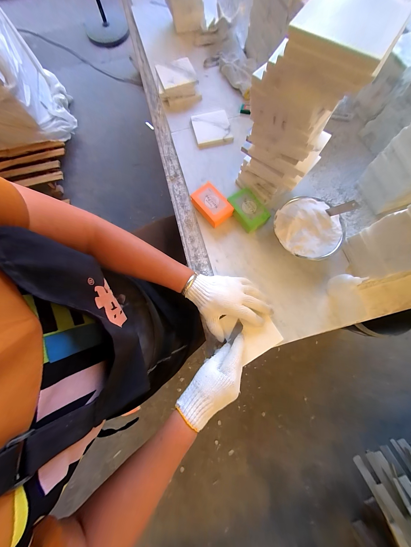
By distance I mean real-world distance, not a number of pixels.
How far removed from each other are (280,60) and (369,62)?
92 mm

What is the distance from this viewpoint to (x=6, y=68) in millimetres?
1139

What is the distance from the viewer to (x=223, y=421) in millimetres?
1077

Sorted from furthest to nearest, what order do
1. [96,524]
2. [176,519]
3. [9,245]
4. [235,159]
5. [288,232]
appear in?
[176,519] → [235,159] → [288,232] → [96,524] → [9,245]

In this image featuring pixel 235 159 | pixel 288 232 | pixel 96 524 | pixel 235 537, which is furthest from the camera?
pixel 235 537

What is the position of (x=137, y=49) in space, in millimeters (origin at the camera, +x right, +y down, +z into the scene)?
(-231, -764, 628)

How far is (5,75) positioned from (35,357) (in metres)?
1.909

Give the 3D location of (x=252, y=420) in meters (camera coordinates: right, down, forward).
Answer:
(0.274, 0.851, 1.066)

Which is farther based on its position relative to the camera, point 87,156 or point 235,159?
point 87,156

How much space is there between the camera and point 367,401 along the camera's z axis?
1.059 meters

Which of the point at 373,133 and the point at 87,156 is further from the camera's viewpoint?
the point at 87,156

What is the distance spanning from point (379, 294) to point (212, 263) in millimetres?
385

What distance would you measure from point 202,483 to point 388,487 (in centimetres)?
86.0

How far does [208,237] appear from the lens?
1.463ft

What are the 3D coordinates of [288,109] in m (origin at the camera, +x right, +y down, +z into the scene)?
(0.113, -0.225, 0.253)

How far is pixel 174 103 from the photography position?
0.553m

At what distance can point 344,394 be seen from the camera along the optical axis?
1098 millimetres

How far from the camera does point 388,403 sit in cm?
104.3

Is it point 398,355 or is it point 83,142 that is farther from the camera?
point 83,142

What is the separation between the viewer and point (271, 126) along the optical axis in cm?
28.2

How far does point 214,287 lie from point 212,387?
0.563 ft

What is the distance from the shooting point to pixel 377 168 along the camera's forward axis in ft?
1.416

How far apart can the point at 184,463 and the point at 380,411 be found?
3.767ft
